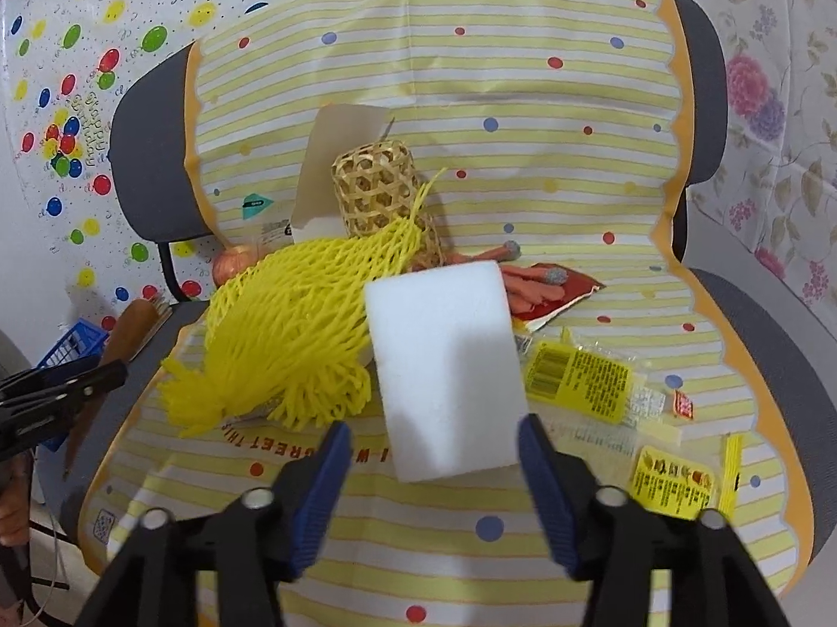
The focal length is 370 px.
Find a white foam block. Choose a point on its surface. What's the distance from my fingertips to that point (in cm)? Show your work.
Where the fingertips would meet: at (435, 439), depth ≈ 12.9 cm
White foam block: at (441, 329), depth ≈ 17.3 cm
Forward = object depth − fingertip depth = 17.3 − 12.9 = 4.4 cm
Right of the fingertips ≈ 0.3 cm
Down from the fingertips ≈ -4.0 cm
Total distance = √(forward² + right² + down²) = √(4.4² + 0.3² + (-4.0)²) = 6.0 cm
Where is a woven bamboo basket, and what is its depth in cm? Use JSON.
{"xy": [374, 178], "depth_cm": 25.8}
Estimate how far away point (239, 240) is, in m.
0.415
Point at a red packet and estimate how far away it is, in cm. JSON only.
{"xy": [581, 286], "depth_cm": 31.9}
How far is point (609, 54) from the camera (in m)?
0.255
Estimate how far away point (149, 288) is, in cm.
60.5
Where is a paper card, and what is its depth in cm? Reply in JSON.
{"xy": [342, 127], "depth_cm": 26.9}
